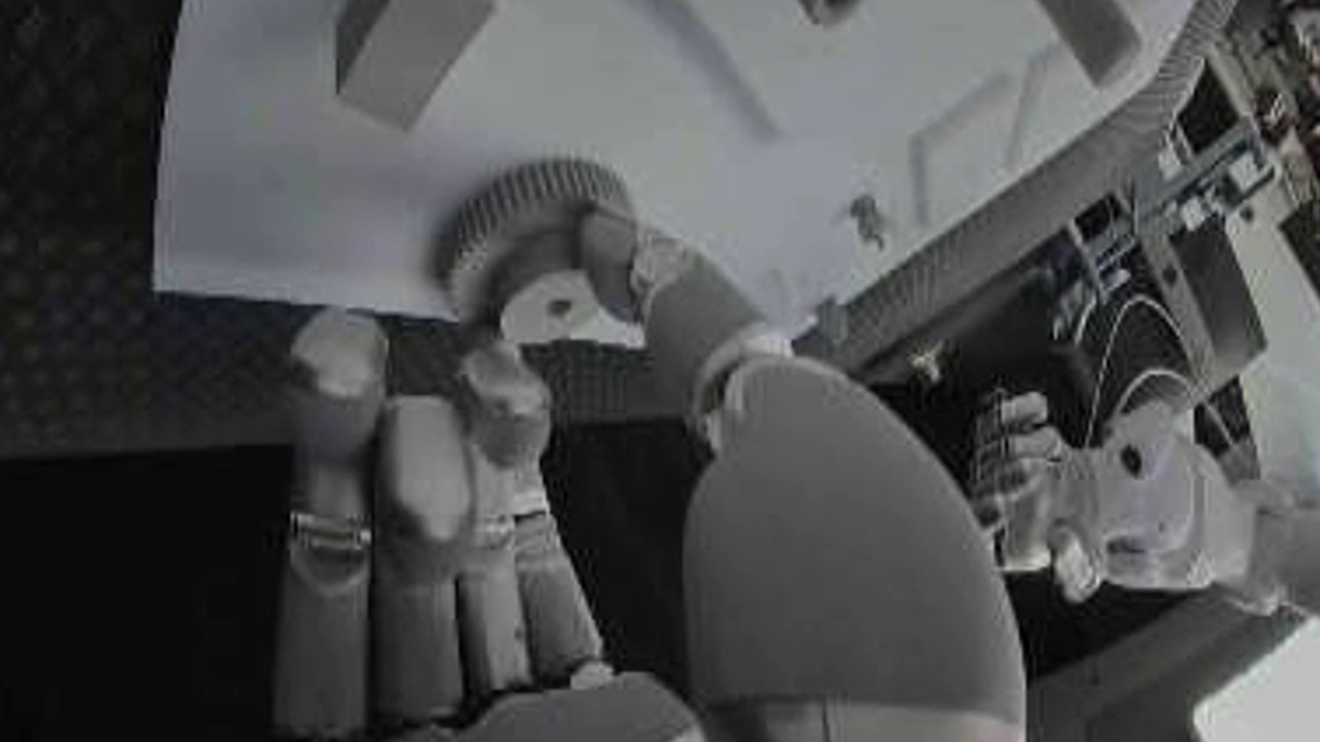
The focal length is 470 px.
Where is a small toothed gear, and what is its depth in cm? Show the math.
Position in the image: (537, 215)
Opposite edges: (446, 282), (613, 173)
Size in the image = sqrt((613 - 446)^2 + (282 - 173)^2) = 199 px
Actual size ≈ 5.2 cm
Depth = focal length * actual size / size in the image = 470 * 5.2 / 199 = 12.3 cm
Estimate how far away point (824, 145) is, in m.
0.150
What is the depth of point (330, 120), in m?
0.079
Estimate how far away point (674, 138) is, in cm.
12.4
